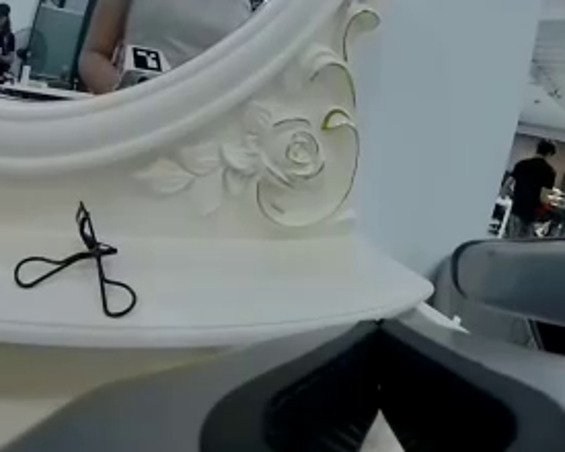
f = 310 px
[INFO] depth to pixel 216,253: 0.287 m.
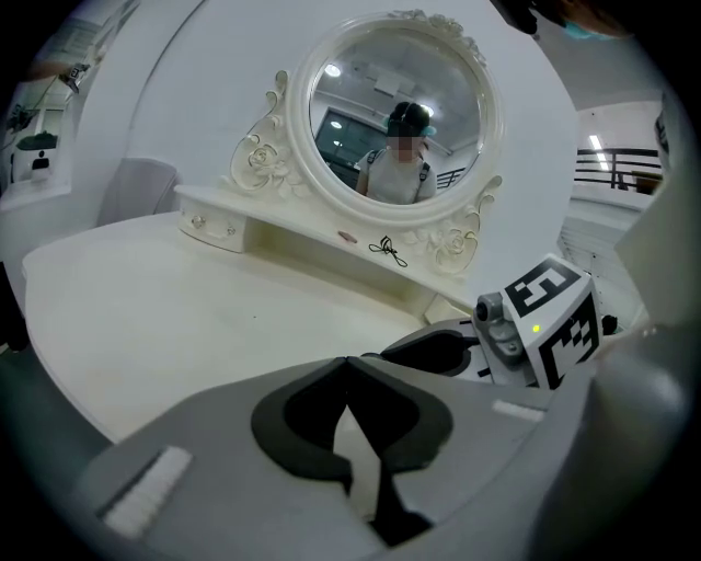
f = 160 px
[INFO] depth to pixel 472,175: 0.306 m.
